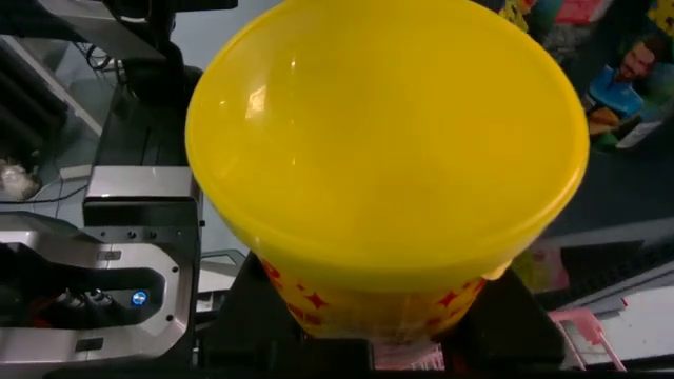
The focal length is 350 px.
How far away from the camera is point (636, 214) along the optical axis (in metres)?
0.298

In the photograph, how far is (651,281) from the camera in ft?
1.545

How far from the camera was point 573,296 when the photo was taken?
0.513 m

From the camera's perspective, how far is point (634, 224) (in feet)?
0.964

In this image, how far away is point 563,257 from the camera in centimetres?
50.9

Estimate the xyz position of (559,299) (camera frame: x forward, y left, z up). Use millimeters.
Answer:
(527, -350, -172)

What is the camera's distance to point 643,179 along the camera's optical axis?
316mm

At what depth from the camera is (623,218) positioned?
296 mm

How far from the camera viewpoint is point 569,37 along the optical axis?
0.199 m

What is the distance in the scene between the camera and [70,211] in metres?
1.516
